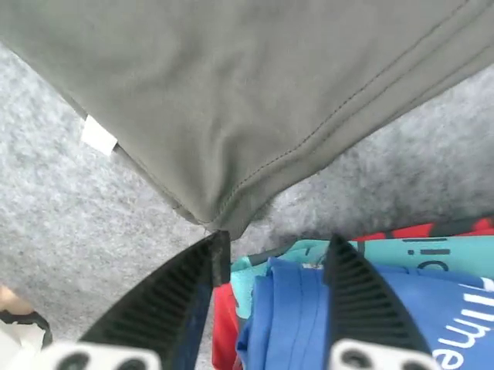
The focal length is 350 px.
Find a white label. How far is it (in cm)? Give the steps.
Location: (95, 136)
Edges: (84, 127), (114, 145)
Apparent size = sqrt((114 - 84)^2 + (145 - 127)^2) = 35 px
Actual size ≈ 1.7 cm
Distance = focal length * actual size / apparent size = 350 * 1.7 / 35 = 17.0 cm
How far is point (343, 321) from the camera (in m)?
0.09
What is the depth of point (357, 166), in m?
0.17
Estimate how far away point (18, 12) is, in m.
0.15
